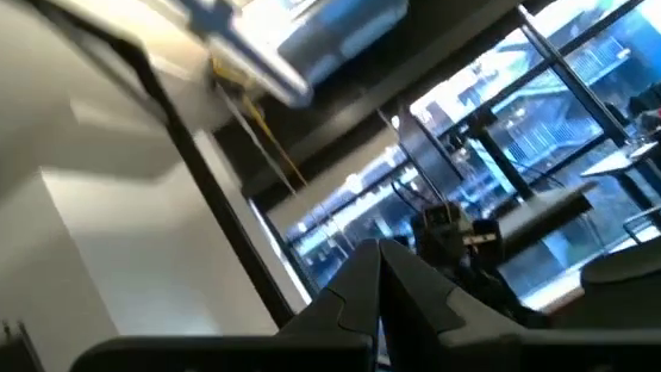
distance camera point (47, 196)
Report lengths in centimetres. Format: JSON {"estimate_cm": 316}
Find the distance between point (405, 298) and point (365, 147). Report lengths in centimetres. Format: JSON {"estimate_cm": 390}
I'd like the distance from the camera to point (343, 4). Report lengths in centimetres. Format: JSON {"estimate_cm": 306}
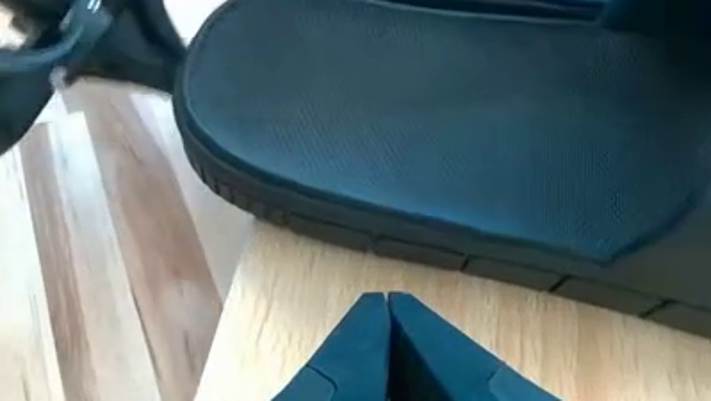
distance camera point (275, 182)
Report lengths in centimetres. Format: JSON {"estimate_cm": 16}
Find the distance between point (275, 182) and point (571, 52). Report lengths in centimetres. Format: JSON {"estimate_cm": 10}
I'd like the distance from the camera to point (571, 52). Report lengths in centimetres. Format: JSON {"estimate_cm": 19}
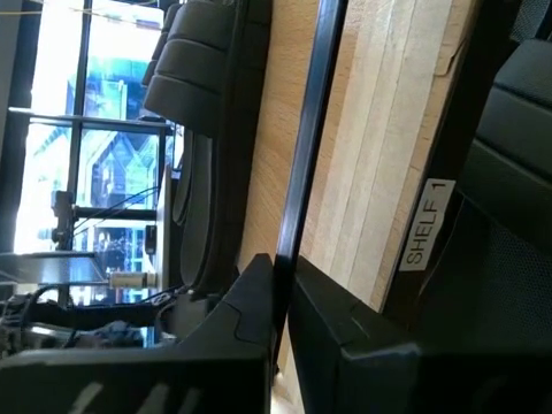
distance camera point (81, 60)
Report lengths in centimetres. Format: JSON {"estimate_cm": 321}
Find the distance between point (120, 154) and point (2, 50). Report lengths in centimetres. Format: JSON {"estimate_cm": 129}
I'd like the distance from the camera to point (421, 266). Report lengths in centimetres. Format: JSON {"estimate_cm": 11}
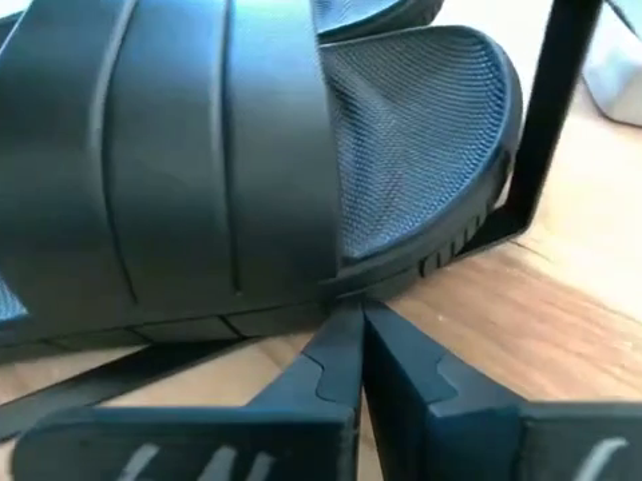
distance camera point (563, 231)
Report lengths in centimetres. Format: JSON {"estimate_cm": 13}
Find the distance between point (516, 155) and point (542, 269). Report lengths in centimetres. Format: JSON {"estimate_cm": 3}
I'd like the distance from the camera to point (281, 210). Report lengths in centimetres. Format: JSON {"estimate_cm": 9}
